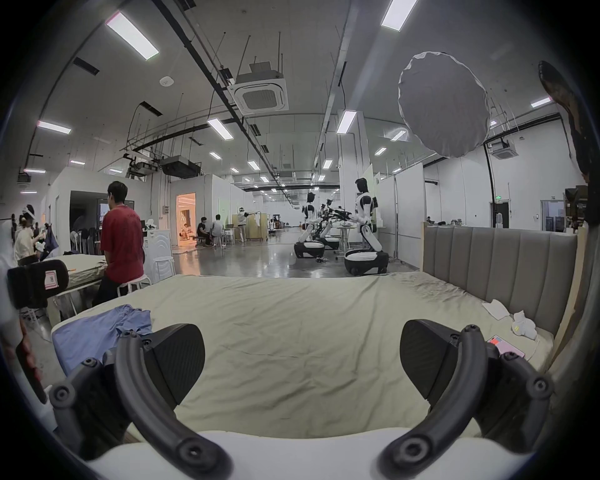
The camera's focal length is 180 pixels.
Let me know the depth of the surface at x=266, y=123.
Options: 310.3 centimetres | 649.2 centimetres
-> 649.2 centimetres
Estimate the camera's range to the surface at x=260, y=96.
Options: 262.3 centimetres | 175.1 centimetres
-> 262.3 centimetres
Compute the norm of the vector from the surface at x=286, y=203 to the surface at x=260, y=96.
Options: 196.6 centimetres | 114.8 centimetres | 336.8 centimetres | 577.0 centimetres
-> 577.0 centimetres
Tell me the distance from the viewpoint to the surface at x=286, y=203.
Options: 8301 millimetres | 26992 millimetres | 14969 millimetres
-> 8301 millimetres
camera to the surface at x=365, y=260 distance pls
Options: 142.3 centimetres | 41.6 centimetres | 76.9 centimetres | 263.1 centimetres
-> 263.1 centimetres
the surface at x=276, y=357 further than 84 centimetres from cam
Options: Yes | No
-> No
